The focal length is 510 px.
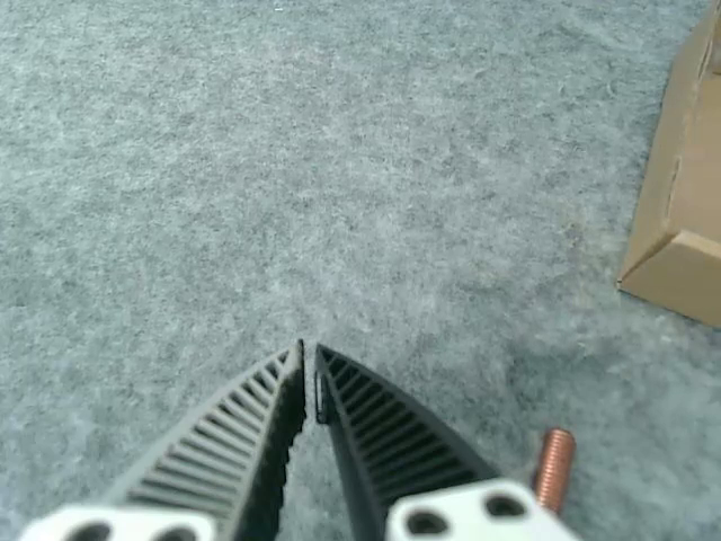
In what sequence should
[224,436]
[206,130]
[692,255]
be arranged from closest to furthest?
[224,436]
[692,255]
[206,130]

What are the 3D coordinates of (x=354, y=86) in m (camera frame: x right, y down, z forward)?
(-0.002, -0.090, 0.243)

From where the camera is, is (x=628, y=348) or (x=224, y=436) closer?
(x=224, y=436)

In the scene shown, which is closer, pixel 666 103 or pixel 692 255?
pixel 692 255

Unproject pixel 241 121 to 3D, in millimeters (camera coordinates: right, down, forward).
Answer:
(-53, -70, 232)

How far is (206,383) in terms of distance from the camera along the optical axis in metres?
0.18

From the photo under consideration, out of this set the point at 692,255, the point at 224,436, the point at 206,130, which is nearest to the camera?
the point at 224,436

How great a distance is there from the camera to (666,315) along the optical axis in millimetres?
194

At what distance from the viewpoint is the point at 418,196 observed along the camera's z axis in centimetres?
21.4

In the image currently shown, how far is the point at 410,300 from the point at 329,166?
0.230 ft

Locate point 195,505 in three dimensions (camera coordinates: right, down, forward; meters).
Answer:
(-0.025, 0.036, 0.079)

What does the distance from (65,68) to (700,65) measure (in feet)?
0.94

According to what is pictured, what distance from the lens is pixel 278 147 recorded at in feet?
0.74

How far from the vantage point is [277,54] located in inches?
9.94

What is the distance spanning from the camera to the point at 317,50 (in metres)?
0.25

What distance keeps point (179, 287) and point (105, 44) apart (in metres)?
0.15

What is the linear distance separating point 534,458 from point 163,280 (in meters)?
0.15

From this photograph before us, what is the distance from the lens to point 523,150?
228mm

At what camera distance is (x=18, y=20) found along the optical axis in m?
0.27

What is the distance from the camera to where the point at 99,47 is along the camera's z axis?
25.7cm

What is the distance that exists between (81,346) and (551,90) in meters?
0.23

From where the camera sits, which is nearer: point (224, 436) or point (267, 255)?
point (224, 436)

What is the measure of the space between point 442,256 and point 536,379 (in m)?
0.06
